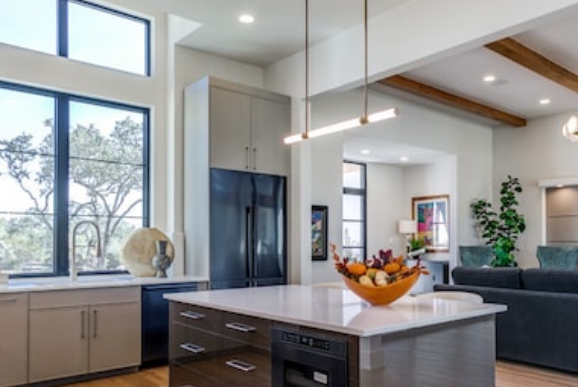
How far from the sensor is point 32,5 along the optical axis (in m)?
4.95

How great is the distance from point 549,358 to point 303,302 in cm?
264

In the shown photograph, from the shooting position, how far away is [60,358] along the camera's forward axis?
159 inches

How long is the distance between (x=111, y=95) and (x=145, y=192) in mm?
1023

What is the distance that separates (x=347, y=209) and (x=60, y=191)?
17.4 ft

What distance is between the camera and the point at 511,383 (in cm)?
373

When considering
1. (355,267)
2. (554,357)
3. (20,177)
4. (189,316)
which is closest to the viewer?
(355,267)

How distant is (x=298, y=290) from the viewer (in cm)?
347

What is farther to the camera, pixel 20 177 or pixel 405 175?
pixel 405 175

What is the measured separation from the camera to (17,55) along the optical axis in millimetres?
4716

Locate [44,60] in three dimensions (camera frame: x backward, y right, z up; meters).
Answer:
(-4.86, -2.22, 1.20)

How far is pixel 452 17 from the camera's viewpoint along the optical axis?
12.7 feet

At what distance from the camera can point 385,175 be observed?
376 inches

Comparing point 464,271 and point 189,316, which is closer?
point 189,316

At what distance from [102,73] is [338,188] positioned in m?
2.85

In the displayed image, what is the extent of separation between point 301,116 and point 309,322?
3.67 m

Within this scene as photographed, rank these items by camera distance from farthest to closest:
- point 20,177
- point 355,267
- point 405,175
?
1. point 405,175
2. point 20,177
3. point 355,267

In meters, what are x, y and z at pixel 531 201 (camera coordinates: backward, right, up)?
(-7.90, 4.09, -0.14)

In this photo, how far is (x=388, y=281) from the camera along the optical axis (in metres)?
2.49

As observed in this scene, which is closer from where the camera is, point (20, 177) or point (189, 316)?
point (189, 316)

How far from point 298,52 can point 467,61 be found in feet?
6.36

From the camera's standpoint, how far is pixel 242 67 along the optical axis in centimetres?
589

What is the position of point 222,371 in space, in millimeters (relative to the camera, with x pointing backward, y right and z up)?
(-2816, -380, -1038)
